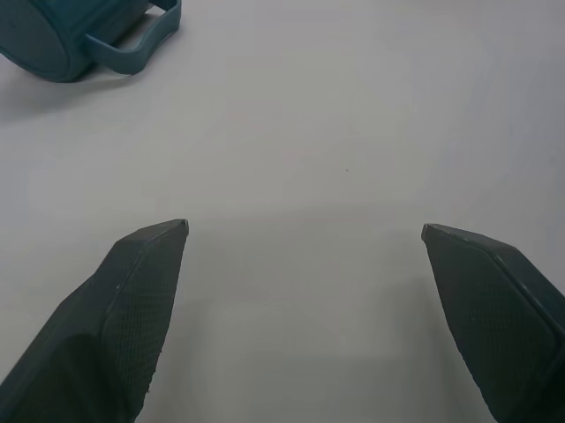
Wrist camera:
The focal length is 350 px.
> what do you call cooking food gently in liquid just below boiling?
Simmering
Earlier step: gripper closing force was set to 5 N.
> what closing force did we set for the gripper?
5 N
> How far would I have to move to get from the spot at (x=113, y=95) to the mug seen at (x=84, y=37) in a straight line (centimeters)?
Looks like 3.5 centimeters.
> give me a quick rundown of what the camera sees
A dark teal mug is lying on its side at the top left, partly cut off by the frame. The rest is a mostly bare, pale, slightly shiny surface. Two dark gripper fingers come in from the lower left and lower right.
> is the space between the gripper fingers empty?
Yes, nothing between them.
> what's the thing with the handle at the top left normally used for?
It's a mug, normally used for drinking things like coffee or tea.
